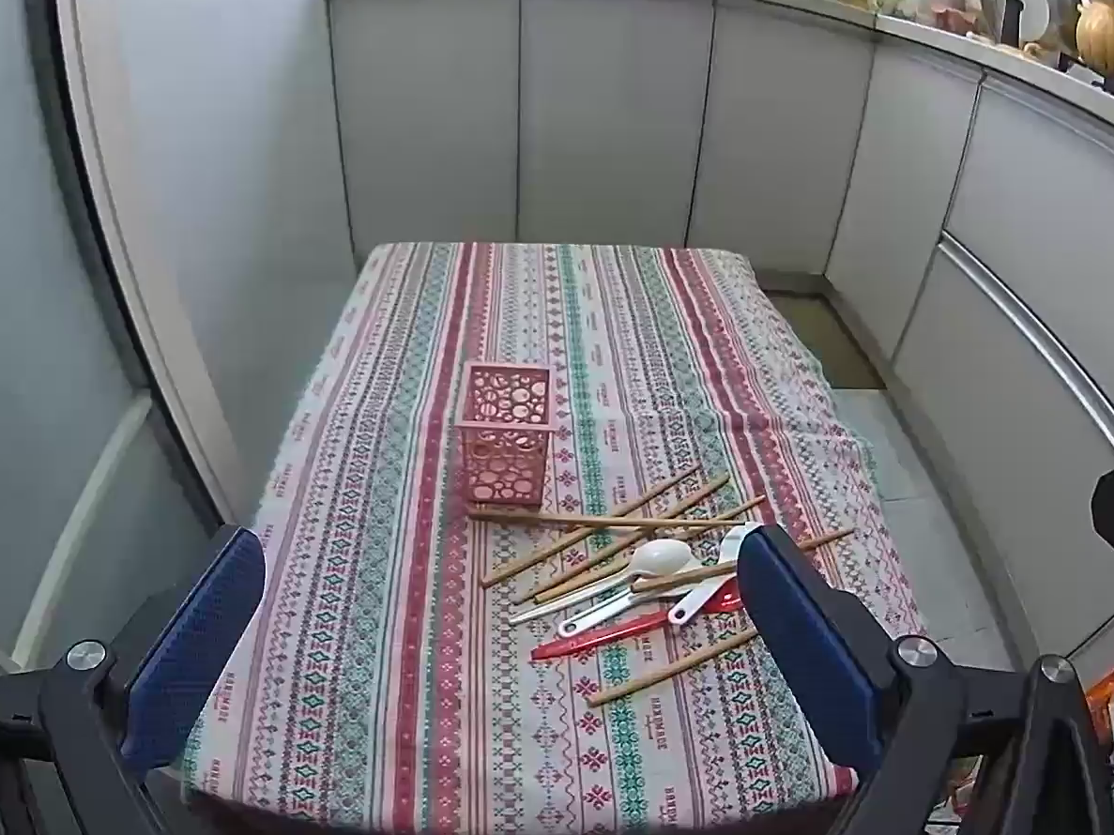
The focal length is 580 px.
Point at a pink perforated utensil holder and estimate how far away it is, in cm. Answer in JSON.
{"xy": [503, 404], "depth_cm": 51.5}
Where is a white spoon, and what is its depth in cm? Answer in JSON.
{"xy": [660, 556], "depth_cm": 43.9}
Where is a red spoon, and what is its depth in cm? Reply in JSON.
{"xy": [602, 633], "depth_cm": 40.0}
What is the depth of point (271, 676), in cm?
35.8
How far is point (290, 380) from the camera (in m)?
1.025
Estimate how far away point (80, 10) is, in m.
0.254
